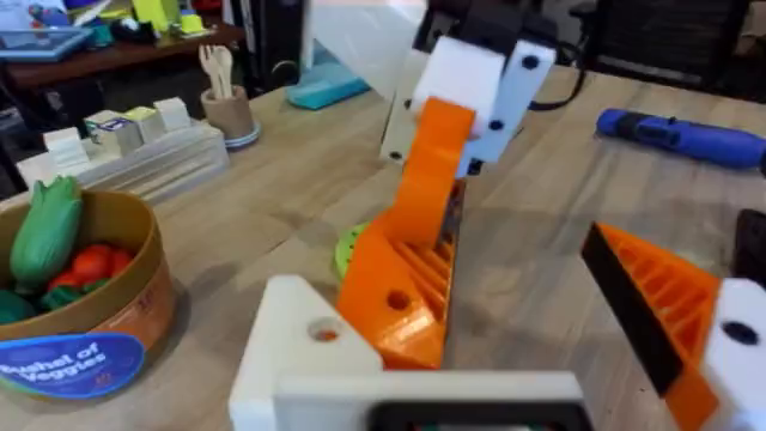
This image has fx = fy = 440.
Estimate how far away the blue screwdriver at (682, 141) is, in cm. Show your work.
Physical size ≈ 4.3 cm
Edges: (680, 154), (687, 121)
Apparent size = √((687 - 680)² + (154 - 121)²) = 34 px
Distance from the camera = focal length · physical size / apparent size = 440 · 4.3 / 34 = 55.6 cm
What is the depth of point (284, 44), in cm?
29.1
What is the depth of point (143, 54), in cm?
130.8
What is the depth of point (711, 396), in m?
0.098
